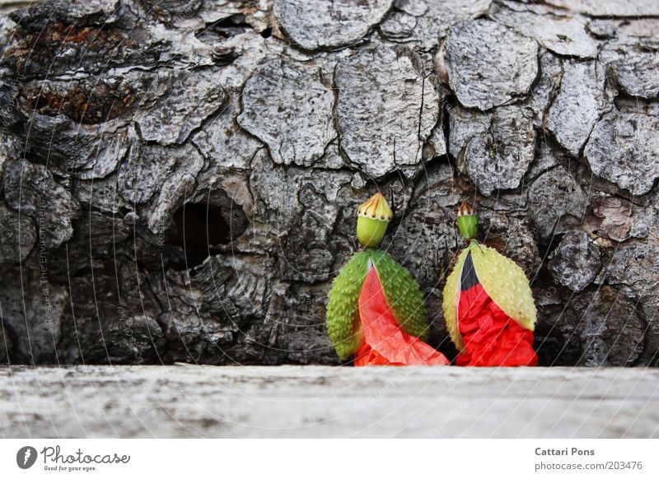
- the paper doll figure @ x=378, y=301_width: 2.9 cm.
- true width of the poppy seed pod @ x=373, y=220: 1.0 cm.
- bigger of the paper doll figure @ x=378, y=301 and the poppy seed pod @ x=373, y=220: The paper doll figure.
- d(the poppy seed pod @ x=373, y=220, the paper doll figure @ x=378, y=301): 2.4 cm.
